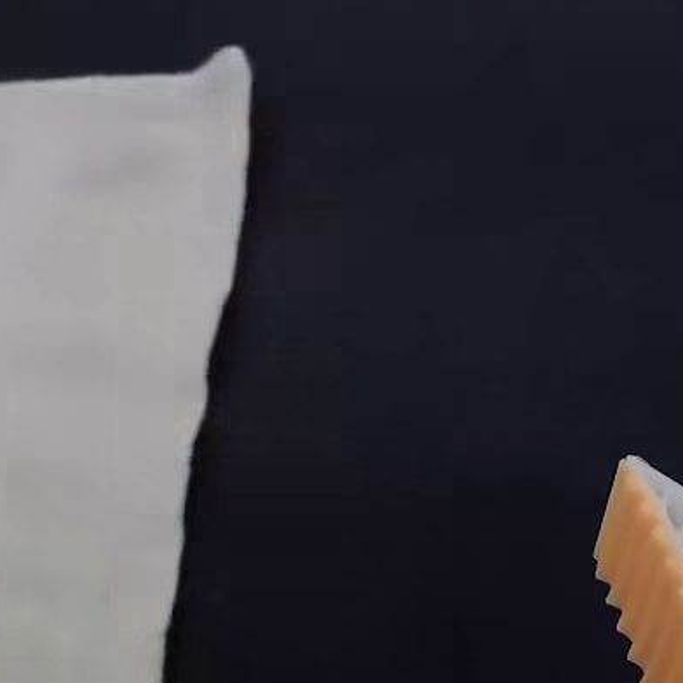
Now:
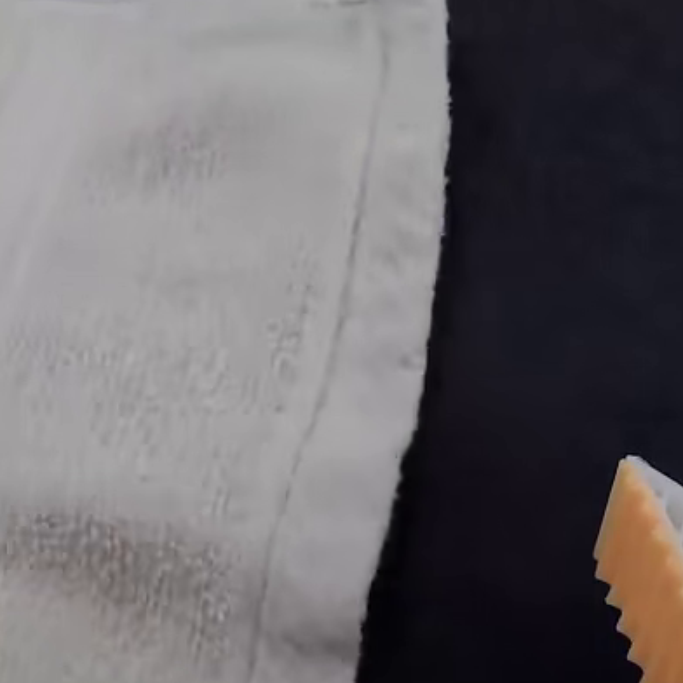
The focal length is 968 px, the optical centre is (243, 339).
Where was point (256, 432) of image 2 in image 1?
[150, 307]
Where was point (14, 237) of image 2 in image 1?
[17, 229]
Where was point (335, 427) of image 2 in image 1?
[189, 301]
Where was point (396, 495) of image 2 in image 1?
[222, 330]
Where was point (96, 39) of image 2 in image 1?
[52, 119]
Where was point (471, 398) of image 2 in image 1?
[258, 283]
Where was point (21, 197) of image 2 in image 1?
[18, 209]
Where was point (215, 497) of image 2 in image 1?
[131, 339]
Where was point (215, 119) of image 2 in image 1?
[122, 159]
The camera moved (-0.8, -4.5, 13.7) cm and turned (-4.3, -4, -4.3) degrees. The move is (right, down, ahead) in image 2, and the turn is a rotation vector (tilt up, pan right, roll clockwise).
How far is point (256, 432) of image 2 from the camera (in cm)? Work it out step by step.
Match in image 1: (150, 307)
Lens distortion: small
Without the rotation = (150, 307) rotated by (4.3, 4, 4.3) degrees = (223, 230)
Parallax in y = 230 − 432 = -202 px
Pixels from centre = 230 − 339 = -109 px
Depth = (focal length × move down − pixels from centre × move ahead) / parallax = (968 × (-4.5) − (-109) × 13.7) / (-202) = (-4356 − (-1493.3)) / (-202) = -2862.7 / (-202) = 14.2 cm
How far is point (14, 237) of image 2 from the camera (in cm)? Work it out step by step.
Match in image 1: (17, 229)
Lens distortion: too large to triangulate
Depth ≈ 16.5 cm
